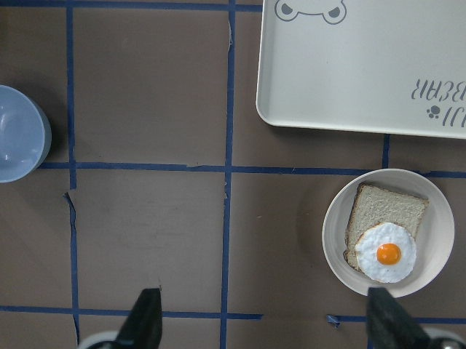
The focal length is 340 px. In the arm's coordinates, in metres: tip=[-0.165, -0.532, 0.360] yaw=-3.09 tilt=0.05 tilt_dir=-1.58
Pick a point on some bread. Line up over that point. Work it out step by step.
Bread: pixel (377, 205)
Spot straight below the gripper: (244, 199)
Error right in the picture ≈ 0.198 m
Error up in the picture ≈ -0.010 m
Picture right, in the arm's axes = (cos(yaw), sin(yaw)) = (cos(-3.09), sin(-3.09)) = (-0.999, -0.052)
Picture up, in the arm's axes = (-sin(yaw), cos(yaw)) = (0.052, -0.999)
Move = error right × picture right + error up × picture up = 0.198 × (-0.999, -0.052) + (-0.010) × (0.052, -0.999) = (-0.198, 0.000) m
Target = tip + move = (-0.165, -0.532) + (-0.198, 0.000) = (-0.363, -0.532) m
Distance to move = √((-0.198)² + 0.000²) = 0.198 m
Lined up to begin with (within 0.02 m)? 0.198 ≥ 0.02, so no
